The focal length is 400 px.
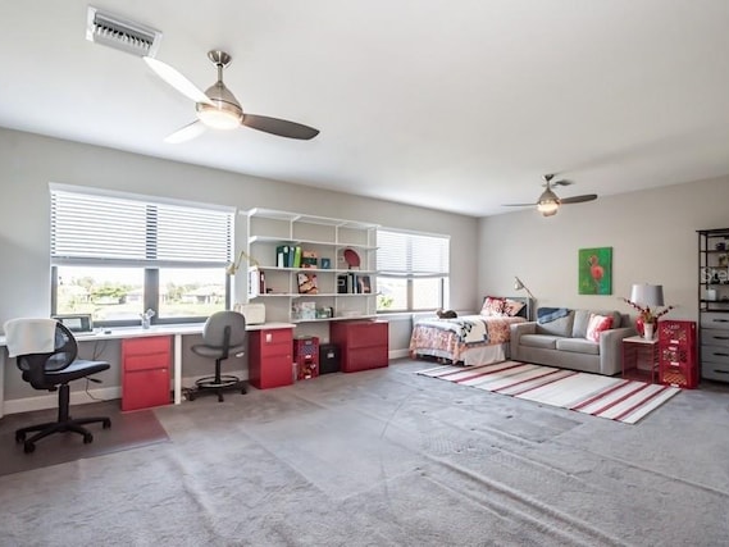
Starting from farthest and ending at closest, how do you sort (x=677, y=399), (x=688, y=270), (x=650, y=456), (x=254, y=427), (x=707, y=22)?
(x=688, y=270)
(x=677, y=399)
(x=254, y=427)
(x=650, y=456)
(x=707, y=22)

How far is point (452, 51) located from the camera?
2412 mm

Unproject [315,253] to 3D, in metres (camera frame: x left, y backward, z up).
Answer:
(0.69, -5.74, 0.29)

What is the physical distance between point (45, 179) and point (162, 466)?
9.95 feet

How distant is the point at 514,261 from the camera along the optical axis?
736 cm

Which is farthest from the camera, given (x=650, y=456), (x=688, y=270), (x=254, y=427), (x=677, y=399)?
(x=688, y=270)

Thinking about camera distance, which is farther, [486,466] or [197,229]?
[197,229]

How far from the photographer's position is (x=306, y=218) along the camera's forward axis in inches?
213

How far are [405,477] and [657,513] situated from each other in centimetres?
137

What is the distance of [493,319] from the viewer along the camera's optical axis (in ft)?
20.8

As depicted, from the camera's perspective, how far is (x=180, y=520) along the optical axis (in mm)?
2091

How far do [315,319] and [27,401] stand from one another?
3024mm

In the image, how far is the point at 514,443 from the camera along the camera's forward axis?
9.86 ft

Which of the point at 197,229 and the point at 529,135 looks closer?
the point at 529,135

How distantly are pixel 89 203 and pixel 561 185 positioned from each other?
568 cm

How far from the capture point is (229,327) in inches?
170

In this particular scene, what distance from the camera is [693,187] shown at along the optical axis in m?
5.24

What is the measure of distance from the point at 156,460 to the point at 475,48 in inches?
133

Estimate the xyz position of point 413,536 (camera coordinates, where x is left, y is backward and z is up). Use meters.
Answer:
(-0.24, -1.93, -1.26)

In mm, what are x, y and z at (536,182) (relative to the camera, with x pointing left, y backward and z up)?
(-2308, -5310, 1221)

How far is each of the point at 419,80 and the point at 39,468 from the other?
3637 millimetres

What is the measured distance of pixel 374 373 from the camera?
544cm

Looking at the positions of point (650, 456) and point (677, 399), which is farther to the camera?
point (677, 399)
